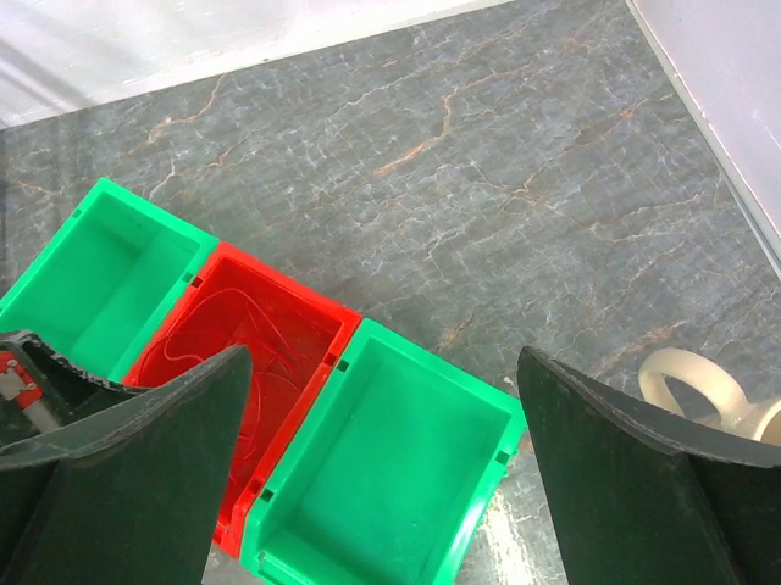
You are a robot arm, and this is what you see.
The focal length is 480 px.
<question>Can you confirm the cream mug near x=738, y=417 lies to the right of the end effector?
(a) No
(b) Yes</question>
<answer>(b)</answer>
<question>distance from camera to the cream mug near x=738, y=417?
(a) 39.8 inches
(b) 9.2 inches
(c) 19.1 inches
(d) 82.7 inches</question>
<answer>(b)</answer>
